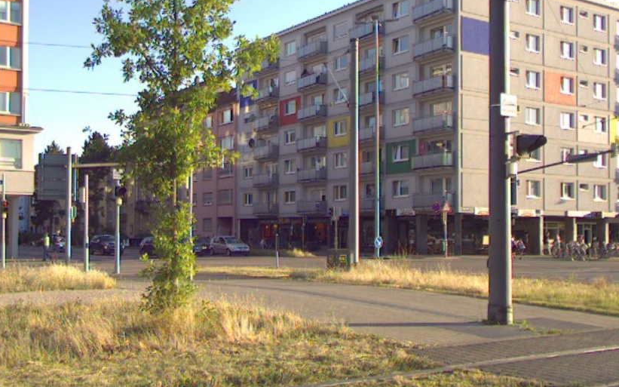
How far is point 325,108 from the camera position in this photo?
69.0 m

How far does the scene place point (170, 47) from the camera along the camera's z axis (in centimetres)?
1021

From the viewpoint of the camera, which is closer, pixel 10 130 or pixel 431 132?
pixel 10 130

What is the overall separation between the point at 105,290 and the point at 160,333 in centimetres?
551

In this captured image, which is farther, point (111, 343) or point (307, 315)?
point (307, 315)

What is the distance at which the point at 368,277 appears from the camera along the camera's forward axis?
1968 centimetres

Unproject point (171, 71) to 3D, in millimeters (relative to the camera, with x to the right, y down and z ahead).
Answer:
(-1898, -1615, 10059)

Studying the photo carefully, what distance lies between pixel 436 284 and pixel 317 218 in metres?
60.0

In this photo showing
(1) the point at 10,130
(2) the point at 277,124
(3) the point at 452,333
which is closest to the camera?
(3) the point at 452,333

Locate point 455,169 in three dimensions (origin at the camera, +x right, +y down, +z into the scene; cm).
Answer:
(1055, -166, 5713)

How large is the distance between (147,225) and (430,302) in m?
6.06

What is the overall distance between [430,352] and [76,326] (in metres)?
4.51

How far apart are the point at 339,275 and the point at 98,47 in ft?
39.6

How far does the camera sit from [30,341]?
8.61 m

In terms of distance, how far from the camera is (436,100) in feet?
196

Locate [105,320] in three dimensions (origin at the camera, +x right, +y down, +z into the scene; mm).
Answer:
(-3042, 1830, 10728)

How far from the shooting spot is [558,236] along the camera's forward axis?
6926cm

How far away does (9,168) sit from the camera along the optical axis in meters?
44.8

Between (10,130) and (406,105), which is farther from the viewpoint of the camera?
(406,105)

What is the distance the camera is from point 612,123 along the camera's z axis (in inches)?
2736

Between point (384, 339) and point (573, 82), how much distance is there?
6109 cm

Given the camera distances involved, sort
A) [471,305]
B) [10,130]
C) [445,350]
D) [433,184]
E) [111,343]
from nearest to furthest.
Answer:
[111,343] < [445,350] < [471,305] < [10,130] < [433,184]

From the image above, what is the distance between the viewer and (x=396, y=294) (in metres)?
15.3
